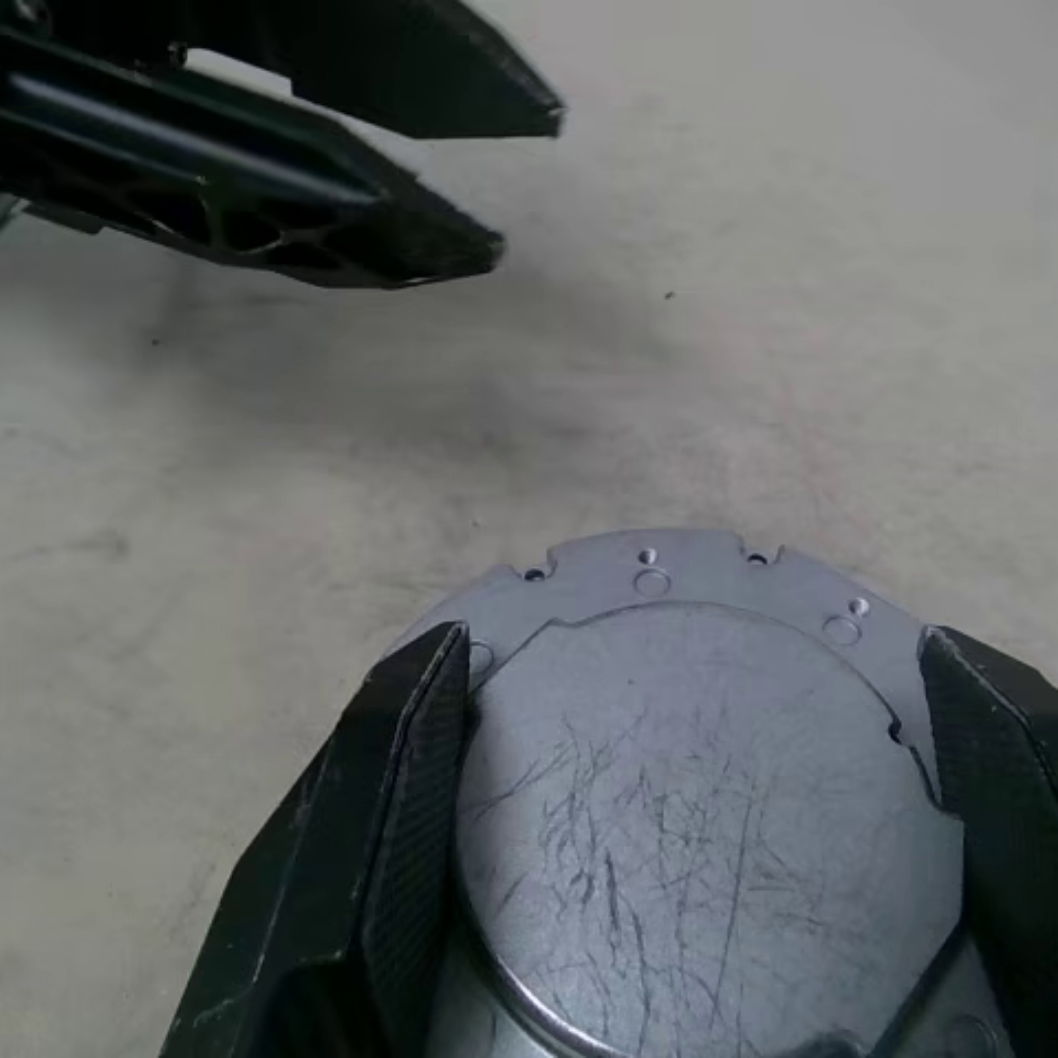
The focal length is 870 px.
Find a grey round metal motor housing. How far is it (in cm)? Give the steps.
Pixel: (710, 854)
Edges: (459, 817), (935, 786)
Size in pixels = √((935 − 459)² + (817 − 786)²) = 477 px
True size ≈ 5.2 cm
Depth = focal length × true size / size in pixels = 870 × 5.2 / 477 = 9.5 cm
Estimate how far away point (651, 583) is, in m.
0.12
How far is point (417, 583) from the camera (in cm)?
13.7
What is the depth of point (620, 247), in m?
0.20
